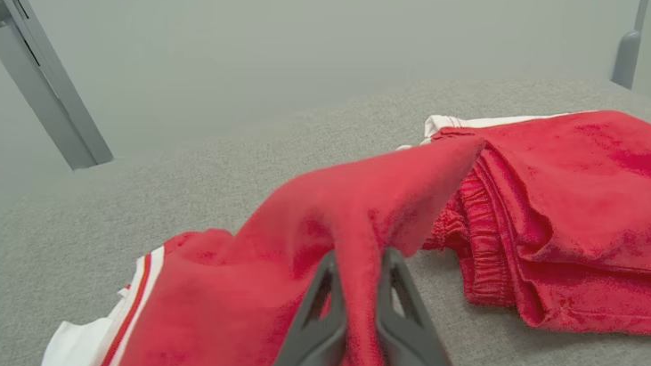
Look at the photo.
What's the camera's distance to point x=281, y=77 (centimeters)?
around 73.5 cm
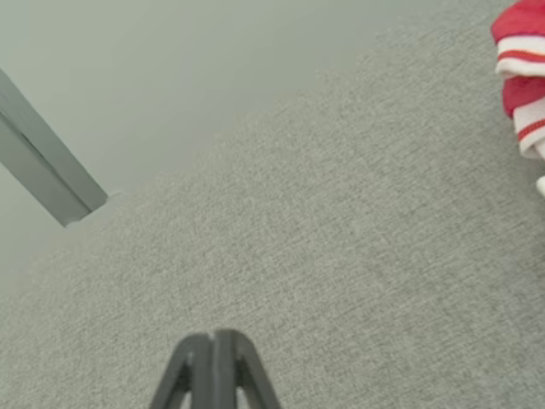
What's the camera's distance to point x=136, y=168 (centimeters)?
around 74.0 cm
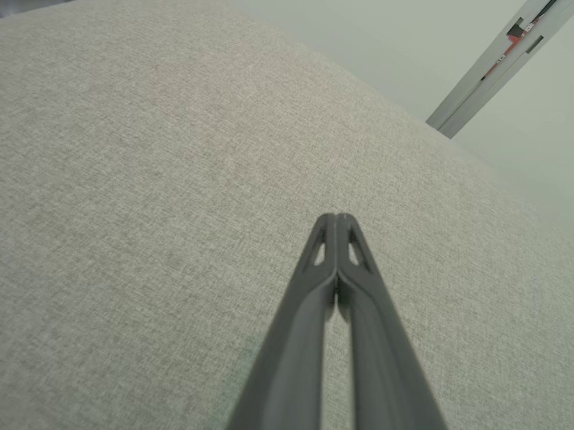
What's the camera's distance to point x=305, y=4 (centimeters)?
around 63.0 cm
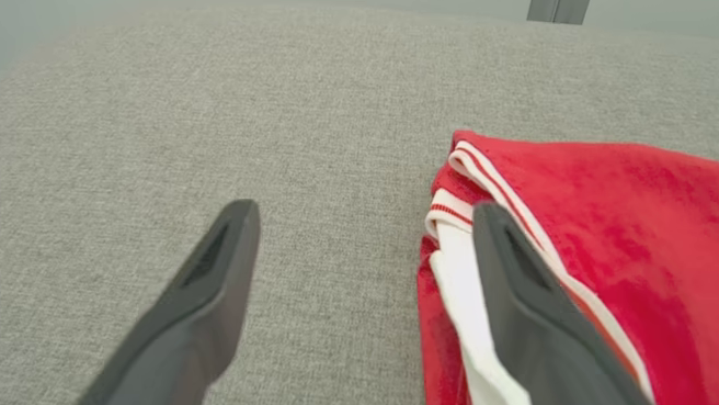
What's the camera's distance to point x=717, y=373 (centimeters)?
around 14.2 cm
